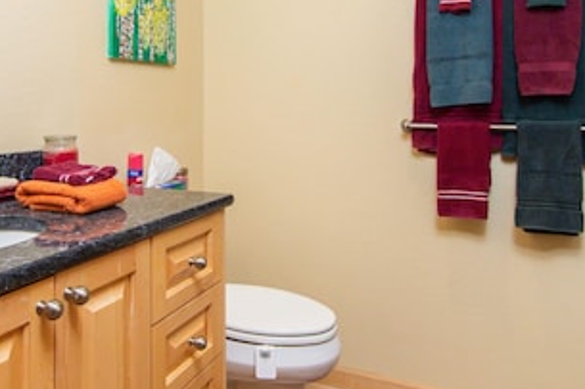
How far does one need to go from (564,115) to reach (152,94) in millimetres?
1374

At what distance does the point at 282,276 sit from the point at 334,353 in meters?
0.68

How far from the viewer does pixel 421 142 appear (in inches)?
80.9

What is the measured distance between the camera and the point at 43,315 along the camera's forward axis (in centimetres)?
75

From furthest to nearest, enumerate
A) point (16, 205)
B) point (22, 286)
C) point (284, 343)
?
1. point (284, 343)
2. point (16, 205)
3. point (22, 286)

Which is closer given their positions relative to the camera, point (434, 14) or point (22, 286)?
point (22, 286)

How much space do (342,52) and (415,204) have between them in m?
0.63

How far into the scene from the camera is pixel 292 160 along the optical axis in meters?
2.25

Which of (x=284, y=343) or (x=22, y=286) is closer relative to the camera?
(x=22, y=286)

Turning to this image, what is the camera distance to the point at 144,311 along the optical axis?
1.01 m

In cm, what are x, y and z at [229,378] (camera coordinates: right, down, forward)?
(-21, 56, 173)

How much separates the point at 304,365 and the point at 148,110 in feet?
3.32

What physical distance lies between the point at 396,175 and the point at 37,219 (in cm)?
140

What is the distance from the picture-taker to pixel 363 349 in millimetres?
2243

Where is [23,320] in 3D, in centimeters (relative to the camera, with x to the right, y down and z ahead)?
(-37, 17, 73)

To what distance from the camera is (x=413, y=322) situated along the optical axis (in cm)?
218

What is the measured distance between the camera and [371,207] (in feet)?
7.11

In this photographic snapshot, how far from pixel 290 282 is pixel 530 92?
1.11 m

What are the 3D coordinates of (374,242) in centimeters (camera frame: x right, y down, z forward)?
(29, 17, 218)

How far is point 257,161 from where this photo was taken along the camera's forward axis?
7.57ft

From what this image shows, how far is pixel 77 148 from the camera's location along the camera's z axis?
1.53 m

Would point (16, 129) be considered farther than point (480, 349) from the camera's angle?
No

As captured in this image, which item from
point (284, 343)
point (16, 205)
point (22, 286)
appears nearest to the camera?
point (22, 286)
